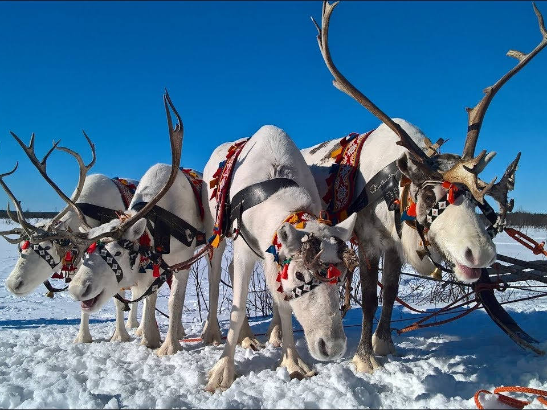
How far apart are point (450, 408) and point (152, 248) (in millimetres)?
2974

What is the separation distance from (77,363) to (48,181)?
2073 millimetres

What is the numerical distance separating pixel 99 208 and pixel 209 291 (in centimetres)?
172

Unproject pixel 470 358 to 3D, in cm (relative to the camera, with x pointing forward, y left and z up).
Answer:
(385, -184, -144)

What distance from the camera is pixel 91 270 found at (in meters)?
3.66

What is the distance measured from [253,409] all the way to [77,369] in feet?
6.03

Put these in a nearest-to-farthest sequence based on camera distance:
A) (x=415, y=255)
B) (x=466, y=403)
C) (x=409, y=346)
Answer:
(x=466, y=403)
(x=415, y=255)
(x=409, y=346)

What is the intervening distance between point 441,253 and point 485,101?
5.26 feet

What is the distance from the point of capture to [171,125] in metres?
3.75

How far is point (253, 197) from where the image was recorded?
3.56 m

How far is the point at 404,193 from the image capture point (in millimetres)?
3451

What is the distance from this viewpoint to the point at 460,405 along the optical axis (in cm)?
273

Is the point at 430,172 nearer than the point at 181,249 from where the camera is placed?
Yes

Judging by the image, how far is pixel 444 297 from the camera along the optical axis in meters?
7.70

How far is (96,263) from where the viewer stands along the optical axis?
3.72m

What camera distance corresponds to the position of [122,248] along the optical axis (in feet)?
12.9

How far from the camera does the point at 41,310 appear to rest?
680 cm

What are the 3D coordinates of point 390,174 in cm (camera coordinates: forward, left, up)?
(372, -105, 28)

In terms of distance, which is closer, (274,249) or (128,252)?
(274,249)

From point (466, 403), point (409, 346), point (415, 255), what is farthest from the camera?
point (409, 346)

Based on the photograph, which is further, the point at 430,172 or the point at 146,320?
the point at 146,320

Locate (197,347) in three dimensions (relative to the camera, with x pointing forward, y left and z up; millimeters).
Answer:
(4668, 874, -1632)

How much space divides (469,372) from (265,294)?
3988 millimetres
